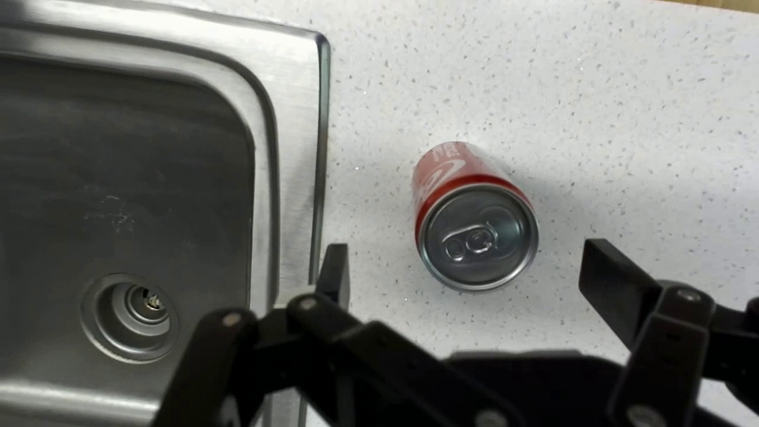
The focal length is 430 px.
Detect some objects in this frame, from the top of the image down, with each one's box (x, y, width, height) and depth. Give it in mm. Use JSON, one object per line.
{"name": "stainless steel sink", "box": [0, 0, 329, 427], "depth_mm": 433}
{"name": "red soda can", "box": [412, 142, 126, 150], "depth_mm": 196}

